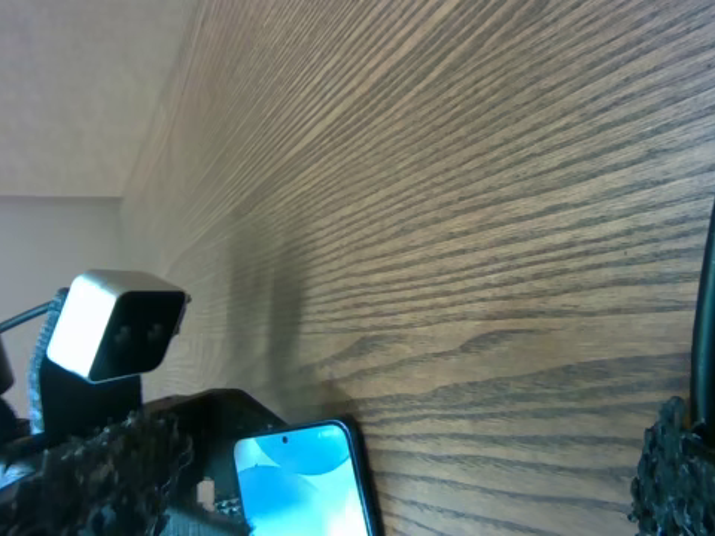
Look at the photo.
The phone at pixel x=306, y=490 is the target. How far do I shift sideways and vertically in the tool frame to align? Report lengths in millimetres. 50 millimetres left, 119 millimetres down
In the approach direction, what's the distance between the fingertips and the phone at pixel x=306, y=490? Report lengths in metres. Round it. 0.09 metres
